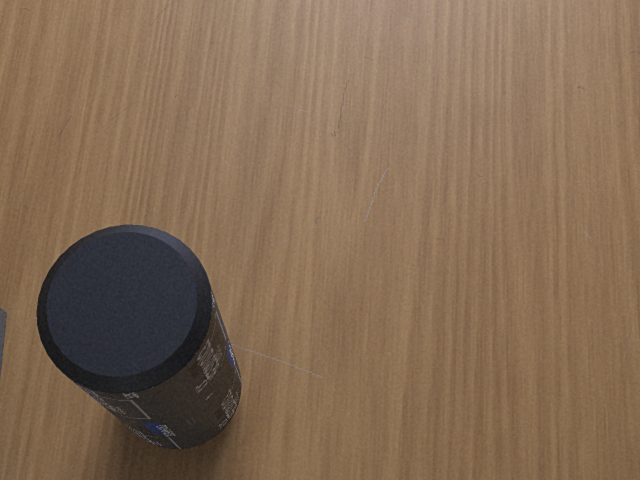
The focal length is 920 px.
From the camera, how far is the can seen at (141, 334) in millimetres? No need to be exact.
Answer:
270
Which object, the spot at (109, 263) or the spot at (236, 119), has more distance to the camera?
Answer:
spot at (236, 119)
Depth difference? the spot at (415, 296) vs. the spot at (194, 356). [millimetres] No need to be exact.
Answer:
141
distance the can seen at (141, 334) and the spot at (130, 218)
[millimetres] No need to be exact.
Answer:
165
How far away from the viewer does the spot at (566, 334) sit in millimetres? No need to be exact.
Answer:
410
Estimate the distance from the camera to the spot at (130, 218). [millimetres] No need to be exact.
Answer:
427
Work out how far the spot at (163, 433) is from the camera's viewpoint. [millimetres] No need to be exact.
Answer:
344
